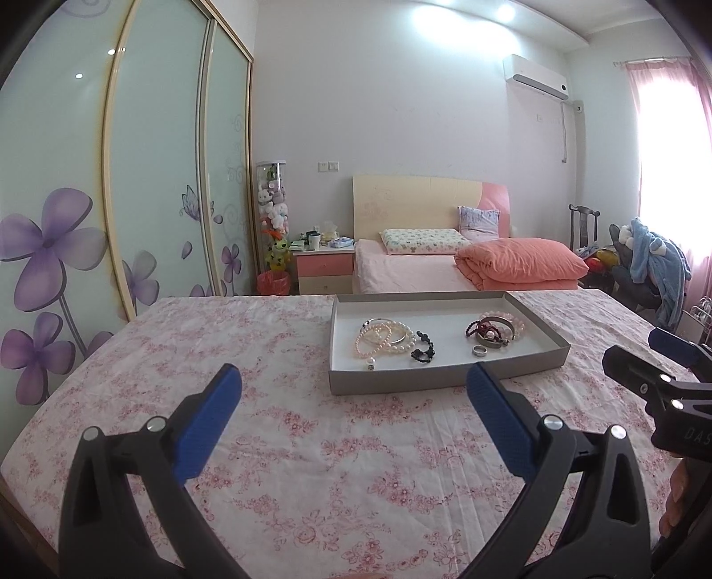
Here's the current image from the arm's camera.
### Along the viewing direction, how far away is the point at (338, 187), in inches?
I'd estimate 87.7 inches.

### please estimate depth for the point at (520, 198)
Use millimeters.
Roughly 2311 millimeters.

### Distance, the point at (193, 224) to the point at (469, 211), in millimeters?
I'd say 2098 millimeters.

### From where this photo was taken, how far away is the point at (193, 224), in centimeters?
The camera is 130.7 centimeters from the point at (193, 224).

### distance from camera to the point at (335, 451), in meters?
Looks like 0.218 meters.

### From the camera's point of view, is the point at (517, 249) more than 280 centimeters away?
Nope.

